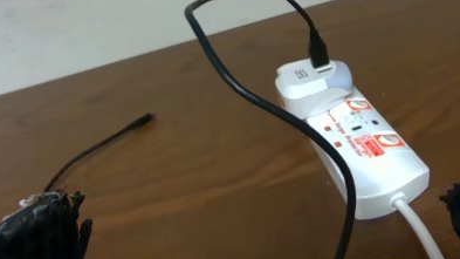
Operator: By how much should the gripper move forward to bring its tips level with the white adapter at (x=321, y=96)?
Robot: 9.2 inches
Operator: Is the white adapter at (x=321, y=96) on the gripper's right or left side?
Robot: right
